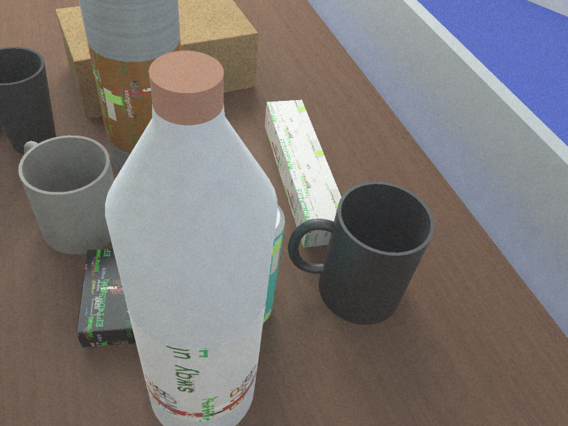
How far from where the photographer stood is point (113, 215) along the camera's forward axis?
0.250 metres

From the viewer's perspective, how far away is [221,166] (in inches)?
9.08

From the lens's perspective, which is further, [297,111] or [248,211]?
[297,111]

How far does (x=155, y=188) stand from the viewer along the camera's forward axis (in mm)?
230

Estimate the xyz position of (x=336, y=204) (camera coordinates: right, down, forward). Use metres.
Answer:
(0.055, -0.009, 0.545)

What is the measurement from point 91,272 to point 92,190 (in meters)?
0.075

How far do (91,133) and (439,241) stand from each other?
17.02 inches

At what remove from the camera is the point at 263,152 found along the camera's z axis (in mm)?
646

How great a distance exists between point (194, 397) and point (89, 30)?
333 millimetres

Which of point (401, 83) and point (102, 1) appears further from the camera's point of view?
point (401, 83)

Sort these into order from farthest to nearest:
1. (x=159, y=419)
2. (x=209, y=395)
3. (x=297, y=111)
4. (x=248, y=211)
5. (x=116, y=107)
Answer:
(x=297, y=111), (x=116, y=107), (x=159, y=419), (x=209, y=395), (x=248, y=211)

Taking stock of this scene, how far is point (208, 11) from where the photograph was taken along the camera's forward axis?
0.696m

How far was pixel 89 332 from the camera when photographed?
43.9 centimetres

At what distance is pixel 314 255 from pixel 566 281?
27.1cm

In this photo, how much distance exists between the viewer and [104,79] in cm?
50.3

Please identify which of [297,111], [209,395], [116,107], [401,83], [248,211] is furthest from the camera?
[401,83]

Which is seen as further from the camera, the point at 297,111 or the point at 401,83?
the point at 401,83

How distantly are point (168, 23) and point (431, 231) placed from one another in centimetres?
29.9

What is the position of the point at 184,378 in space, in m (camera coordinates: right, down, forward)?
(-0.063, 0.105, 0.330)

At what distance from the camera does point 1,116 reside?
0.558 m

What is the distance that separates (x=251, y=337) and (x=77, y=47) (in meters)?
0.453

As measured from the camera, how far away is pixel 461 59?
641mm

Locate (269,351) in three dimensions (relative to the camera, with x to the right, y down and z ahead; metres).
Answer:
(-0.013, 0.125, 0.471)
